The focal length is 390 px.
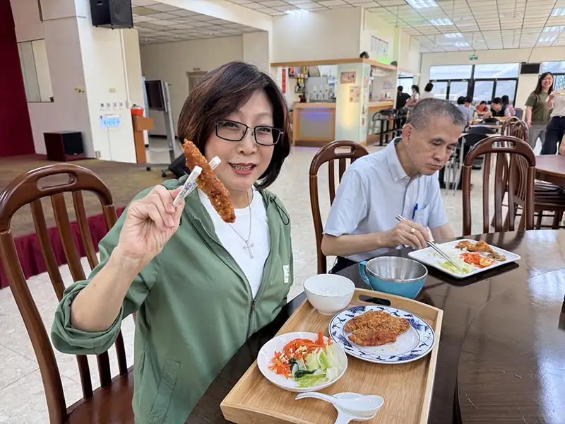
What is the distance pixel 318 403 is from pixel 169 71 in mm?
13981

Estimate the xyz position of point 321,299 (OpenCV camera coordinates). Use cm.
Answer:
(10, 22, 97)

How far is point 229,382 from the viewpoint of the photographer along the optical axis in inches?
30.2

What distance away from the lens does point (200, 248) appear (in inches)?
36.9

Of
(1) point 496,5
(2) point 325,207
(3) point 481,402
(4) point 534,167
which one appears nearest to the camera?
(3) point 481,402

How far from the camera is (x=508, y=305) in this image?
41.1 inches

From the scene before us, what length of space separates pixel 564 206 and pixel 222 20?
8.46 meters

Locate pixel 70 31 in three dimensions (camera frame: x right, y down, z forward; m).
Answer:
(-3.58, -3.05, 6.64)

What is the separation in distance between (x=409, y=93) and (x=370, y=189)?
1830 cm

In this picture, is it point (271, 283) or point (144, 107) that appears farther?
point (144, 107)

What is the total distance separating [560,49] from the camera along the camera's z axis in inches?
631

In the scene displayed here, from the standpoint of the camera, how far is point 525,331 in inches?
35.5

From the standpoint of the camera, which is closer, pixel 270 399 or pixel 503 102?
pixel 270 399

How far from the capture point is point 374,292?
1073mm

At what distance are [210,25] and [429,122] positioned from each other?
9808 mm

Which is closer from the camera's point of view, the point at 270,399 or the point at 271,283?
the point at 270,399

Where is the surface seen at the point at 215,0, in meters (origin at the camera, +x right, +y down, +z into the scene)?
(-1.50, -4.70, 8.73)

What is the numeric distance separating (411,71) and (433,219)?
1573cm

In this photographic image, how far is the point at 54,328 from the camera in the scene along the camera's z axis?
0.77 metres

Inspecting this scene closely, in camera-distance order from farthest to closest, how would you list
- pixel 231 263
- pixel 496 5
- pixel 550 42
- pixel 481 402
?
1. pixel 550 42
2. pixel 496 5
3. pixel 231 263
4. pixel 481 402

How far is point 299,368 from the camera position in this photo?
759mm

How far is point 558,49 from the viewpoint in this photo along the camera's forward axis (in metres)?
16.0

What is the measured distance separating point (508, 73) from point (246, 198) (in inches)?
800
